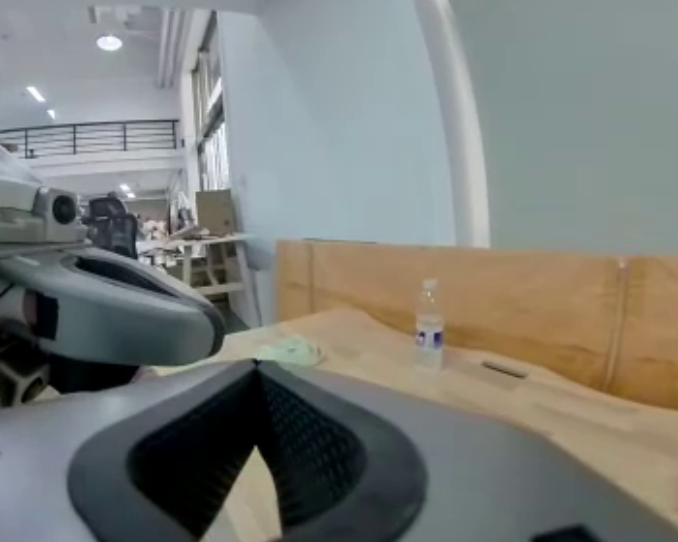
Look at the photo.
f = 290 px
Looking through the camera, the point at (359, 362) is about 83.7 centimeters away.
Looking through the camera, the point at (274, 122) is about 181.7 centimeters away.
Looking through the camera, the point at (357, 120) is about 118.2 centimeters away.
